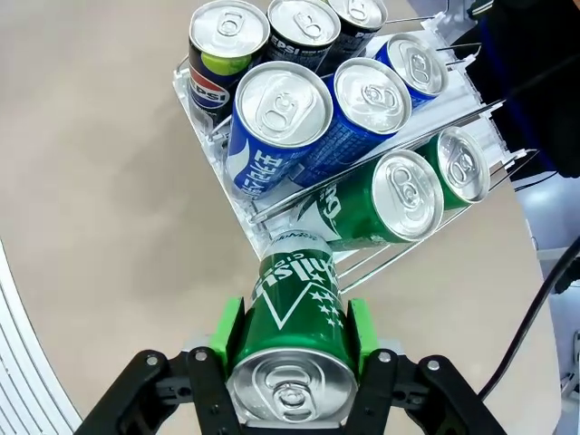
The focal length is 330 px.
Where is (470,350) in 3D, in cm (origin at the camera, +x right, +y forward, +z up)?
(22.2, 33.5, -15.0)

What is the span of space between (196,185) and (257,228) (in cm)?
6.9

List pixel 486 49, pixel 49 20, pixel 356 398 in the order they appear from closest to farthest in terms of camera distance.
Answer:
pixel 356 398 → pixel 49 20 → pixel 486 49

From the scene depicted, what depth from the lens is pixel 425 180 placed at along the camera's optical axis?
17.9cm

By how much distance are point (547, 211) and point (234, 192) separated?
2261 millimetres

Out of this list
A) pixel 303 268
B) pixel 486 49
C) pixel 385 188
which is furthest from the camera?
pixel 486 49

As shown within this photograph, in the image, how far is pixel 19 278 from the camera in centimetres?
23.3

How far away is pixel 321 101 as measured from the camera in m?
0.164

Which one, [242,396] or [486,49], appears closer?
[242,396]

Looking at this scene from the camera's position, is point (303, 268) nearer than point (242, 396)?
No

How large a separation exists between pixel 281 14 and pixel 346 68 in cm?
6.6

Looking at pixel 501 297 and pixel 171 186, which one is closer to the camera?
pixel 171 186

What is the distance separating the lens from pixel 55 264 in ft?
0.807

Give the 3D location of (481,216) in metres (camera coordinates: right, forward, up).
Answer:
(0.243, 0.361, 0.013)

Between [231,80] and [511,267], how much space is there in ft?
1.338

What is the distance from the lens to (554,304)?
150.7 centimetres

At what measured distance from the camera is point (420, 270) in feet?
1.077

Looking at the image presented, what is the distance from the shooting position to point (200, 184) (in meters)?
0.288

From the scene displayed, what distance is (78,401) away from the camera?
232 mm

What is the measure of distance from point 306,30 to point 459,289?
313mm

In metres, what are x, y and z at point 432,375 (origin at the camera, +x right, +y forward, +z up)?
(0.047, 0.092, -0.049)

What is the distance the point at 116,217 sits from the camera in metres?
0.266

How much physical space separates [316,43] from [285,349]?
0.607ft
